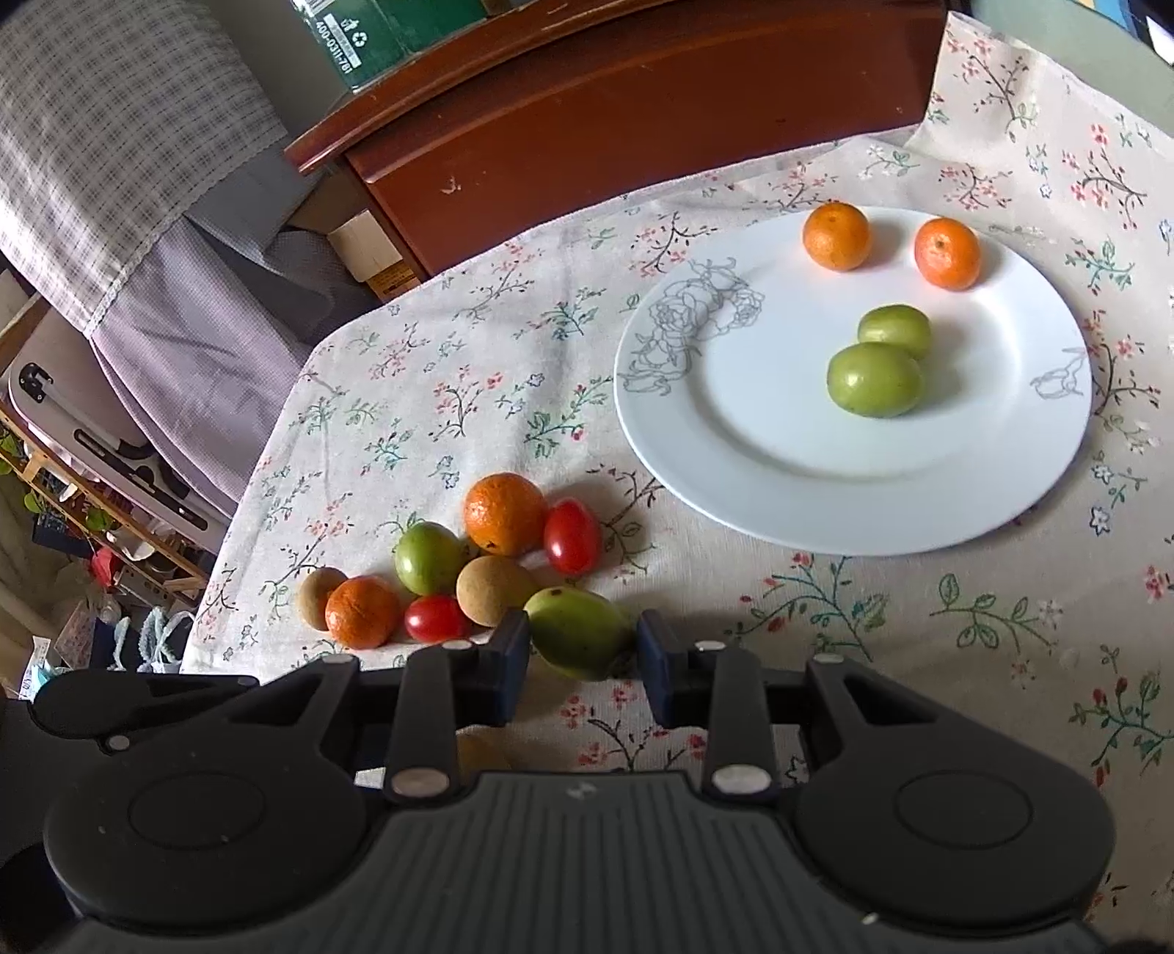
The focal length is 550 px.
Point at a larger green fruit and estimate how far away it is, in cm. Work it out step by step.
Location: (580, 634)
Edges: (532, 596), (615, 660)
Size in the image = sqrt((615 - 532)^2 + (660 - 596)^2) = 105 px
Actual size: about 2.9 cm
Depth = focal length * actual size / size in the image = 550 * 2.9 / 105 = 15.2 cm
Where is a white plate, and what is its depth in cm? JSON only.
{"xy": [723, 405], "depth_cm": 21.1}
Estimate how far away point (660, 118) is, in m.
0.289
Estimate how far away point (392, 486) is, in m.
0.282
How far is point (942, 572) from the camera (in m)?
0.140
